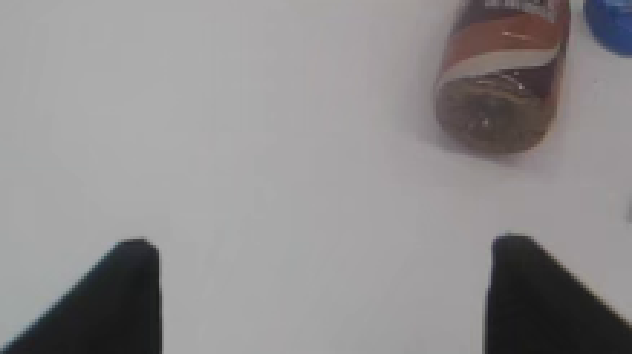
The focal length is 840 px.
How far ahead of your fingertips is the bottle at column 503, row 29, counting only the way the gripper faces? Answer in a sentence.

Moving straight along its axis, the tool tip reaches the level of the bottle at column 503, row 29 after 273 millimeters.

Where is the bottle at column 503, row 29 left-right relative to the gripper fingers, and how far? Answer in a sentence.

Compared with the fingertips, the bottle at column 503, row 29 sits off to the side by 87 millimeters right.

